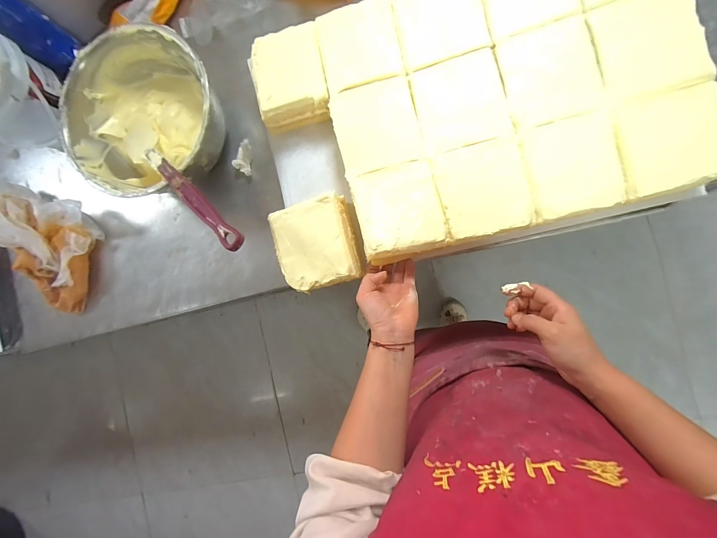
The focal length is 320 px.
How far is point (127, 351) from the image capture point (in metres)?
1.372

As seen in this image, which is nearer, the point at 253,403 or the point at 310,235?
the point at 310,235

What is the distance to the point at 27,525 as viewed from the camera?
57.36 inches

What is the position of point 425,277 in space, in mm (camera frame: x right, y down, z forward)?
(262, 33, 1255)

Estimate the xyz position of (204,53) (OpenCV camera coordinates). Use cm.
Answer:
(-28.4, -39.8, 59.0)

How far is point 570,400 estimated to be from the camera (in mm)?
349

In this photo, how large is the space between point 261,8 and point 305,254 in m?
0.459

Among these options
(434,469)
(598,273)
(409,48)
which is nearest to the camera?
(434,469)

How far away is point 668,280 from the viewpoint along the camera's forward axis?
1092mm

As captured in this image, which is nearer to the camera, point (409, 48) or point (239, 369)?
point (409, 48)

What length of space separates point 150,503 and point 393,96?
5.949ft

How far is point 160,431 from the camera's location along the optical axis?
1395 millimetres

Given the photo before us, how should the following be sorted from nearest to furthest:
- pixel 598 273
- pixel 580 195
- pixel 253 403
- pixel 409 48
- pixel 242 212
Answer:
pixel 580 195 < pixel 409 48 < pixel 242 212 < pixel 598 273 < pixel 253 403

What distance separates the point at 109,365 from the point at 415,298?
61.05 inches

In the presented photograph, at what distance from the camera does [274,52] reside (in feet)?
1.545

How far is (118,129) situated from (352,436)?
643mm

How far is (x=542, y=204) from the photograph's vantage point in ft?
1.344

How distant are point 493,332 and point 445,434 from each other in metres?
0.372

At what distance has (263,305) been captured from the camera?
134.2 cm

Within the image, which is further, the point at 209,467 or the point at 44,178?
the point at 209,467

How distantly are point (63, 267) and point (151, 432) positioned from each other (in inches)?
44.89

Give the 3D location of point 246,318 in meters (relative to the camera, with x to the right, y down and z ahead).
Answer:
(-0.477, 0.210, 1.355)

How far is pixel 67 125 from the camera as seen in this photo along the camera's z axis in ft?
1.687
